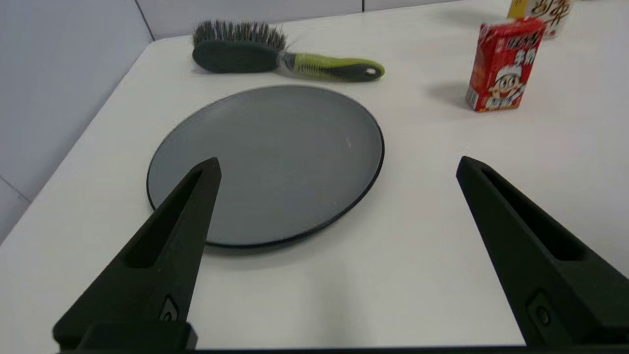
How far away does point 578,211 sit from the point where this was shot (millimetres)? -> Estimated at 244mm.
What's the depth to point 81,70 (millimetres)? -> About 414mm from the camera.
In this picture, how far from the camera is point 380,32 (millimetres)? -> Maybe 521mm.
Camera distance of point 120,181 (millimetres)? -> Depth: 324mm.
